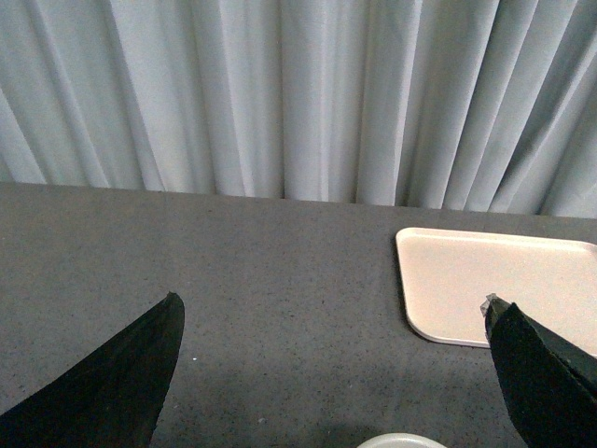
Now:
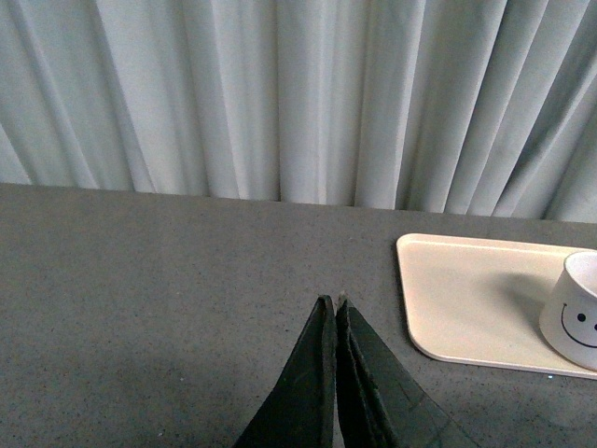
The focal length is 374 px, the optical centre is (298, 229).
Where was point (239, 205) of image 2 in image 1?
[245, 202]
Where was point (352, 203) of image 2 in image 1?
[353, 200]
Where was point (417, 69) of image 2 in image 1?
[414, 71]
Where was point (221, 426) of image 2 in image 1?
[232, 399]
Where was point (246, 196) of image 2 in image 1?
[252, 194]
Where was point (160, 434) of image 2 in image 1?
[176, 406]
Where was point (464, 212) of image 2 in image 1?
[461, 208]
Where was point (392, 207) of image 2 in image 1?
[392, 204]
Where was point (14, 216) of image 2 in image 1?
[31, 213]
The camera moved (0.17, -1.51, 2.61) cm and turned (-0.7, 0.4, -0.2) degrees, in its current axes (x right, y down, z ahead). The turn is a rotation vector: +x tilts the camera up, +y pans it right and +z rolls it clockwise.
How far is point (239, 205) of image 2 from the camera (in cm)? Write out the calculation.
Same point in image 1: (245, 202)
Lens distortion: small
Without the rotation = (245, 202) rotated by (0.7, -0.4, 0.2) degrees = (242, 197)
Disparity in y = 197 - 205 = -8 px, too small to triangulate
Estimated depth ≈ 65.3 cm
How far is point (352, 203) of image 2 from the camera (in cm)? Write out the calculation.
Same point in image 1: (353, 200)
Lens distortion: small
Without the rotation = (353, 200) rotated by (0.7, -0.4, 0.2) degrees = (350, 196)
Disparity in y = 196 - 203 = -7 px, too small to triangulate
Estimated depth ≈ 67.4 cm
